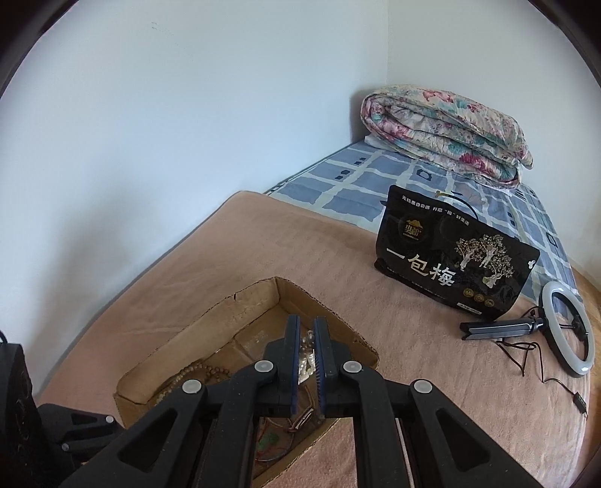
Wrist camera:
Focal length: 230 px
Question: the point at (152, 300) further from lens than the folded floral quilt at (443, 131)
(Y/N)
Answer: N

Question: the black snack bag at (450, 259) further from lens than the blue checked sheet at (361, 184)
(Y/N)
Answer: N

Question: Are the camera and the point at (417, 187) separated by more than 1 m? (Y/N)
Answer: N

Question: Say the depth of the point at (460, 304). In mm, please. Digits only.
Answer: 288

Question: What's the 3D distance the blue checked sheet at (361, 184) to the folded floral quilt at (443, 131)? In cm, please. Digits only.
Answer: 47.1

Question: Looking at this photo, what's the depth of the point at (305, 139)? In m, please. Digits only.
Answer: 0.652

